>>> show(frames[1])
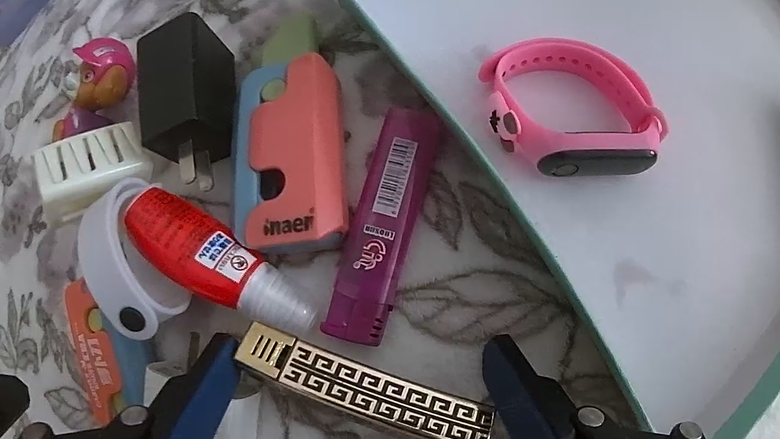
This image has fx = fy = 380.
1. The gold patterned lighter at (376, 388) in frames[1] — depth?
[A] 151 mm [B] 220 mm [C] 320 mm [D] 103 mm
D
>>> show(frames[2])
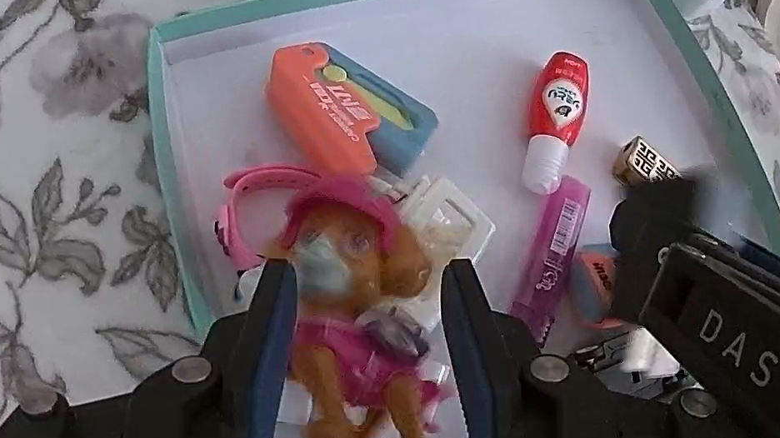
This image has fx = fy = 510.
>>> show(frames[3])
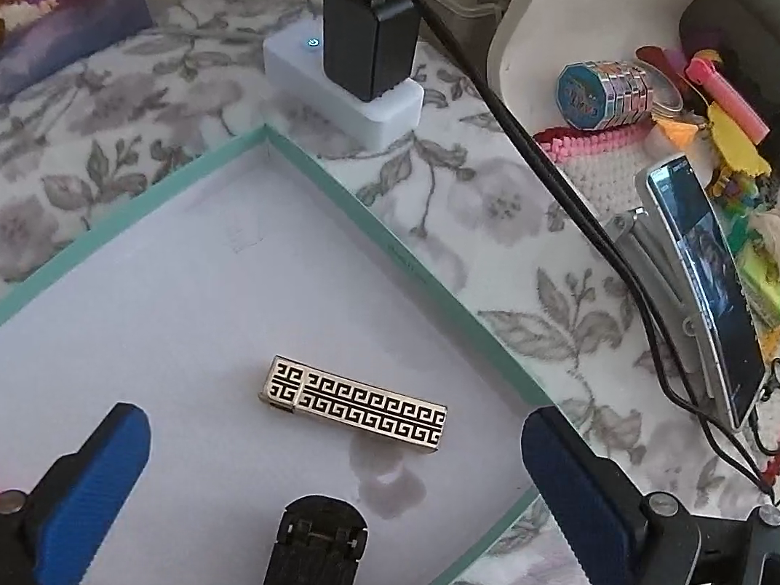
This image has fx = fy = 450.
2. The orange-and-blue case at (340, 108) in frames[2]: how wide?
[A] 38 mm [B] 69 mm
B
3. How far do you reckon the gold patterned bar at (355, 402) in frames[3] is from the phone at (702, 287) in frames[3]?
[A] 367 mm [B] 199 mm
B
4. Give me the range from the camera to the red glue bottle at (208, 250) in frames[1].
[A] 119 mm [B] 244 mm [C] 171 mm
A
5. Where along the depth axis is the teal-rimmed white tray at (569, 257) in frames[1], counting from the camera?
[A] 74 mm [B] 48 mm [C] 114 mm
C
